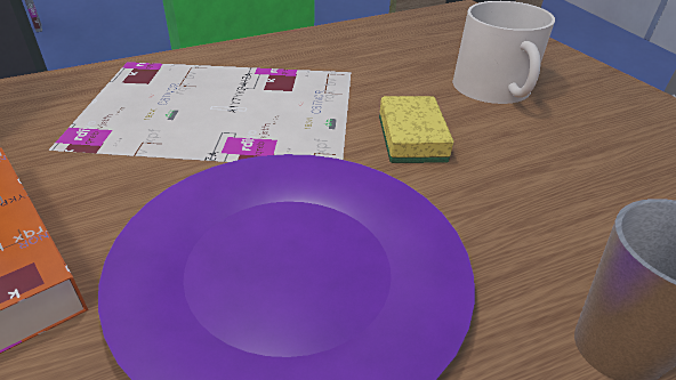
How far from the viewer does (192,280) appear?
1.151 feet

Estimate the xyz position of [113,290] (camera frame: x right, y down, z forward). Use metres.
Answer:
(-0.156, 0.070, 0.327)

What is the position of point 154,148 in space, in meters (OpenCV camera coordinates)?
(-0.186, -0.041, 0.488)

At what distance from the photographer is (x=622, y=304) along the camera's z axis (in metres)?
0.278

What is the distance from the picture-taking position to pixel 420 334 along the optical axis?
1.035 feet

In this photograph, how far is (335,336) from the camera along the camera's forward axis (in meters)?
0.320

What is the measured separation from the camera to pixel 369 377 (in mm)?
290

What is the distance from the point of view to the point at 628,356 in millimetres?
293

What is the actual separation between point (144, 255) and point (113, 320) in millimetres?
62

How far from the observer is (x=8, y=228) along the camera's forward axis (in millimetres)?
339

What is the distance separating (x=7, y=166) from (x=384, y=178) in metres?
0.323

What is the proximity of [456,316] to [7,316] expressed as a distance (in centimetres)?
28.8

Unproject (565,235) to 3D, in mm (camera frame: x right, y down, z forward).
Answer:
(184, 38, 414)

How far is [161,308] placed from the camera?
0.323 metres

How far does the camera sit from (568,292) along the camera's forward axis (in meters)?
0.366
